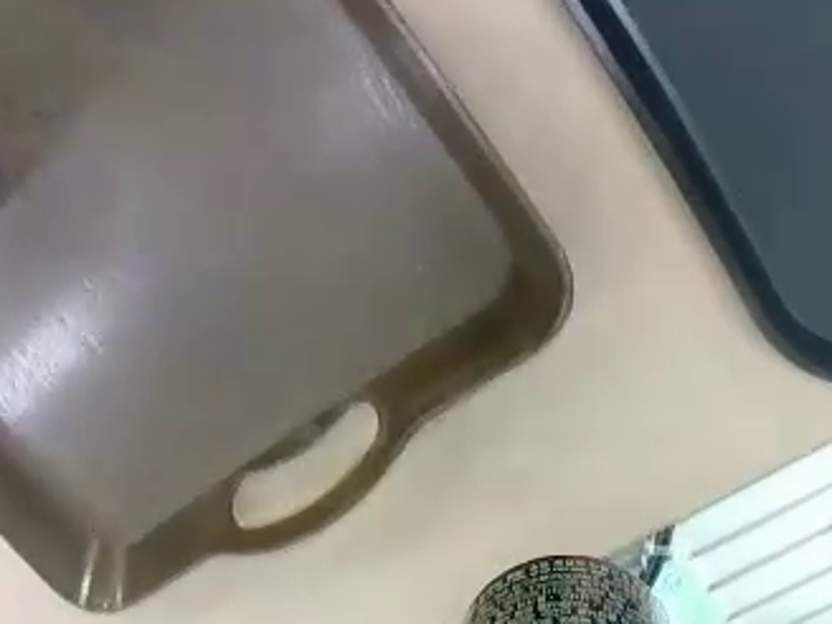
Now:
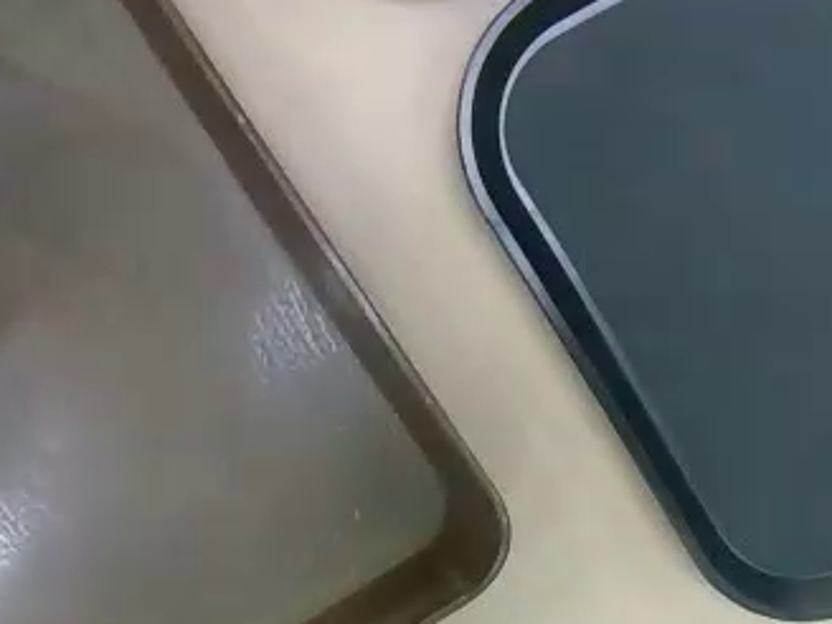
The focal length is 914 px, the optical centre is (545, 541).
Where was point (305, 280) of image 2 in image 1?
[372, 45]
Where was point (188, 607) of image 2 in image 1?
[264, 366]
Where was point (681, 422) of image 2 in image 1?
[745, 186]
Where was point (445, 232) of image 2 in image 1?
out of view
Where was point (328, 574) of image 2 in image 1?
[399, 330]
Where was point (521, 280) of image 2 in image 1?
[587, 43]
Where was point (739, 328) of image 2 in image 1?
[805, 97]
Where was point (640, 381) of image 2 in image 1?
[705, 145]
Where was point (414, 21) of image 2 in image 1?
out of view
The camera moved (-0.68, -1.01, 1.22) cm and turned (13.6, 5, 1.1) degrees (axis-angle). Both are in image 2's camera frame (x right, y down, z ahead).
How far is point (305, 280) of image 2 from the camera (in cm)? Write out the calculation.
Match in image 1: (372, 45)
Lens distortion: too large to triangulate
Depth ≈ 30.5 cm
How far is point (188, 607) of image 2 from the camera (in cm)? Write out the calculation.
Match in image 1: (264, 366)
Lens distortion: too large to triangulate
Depth ≈ 34.3 cm
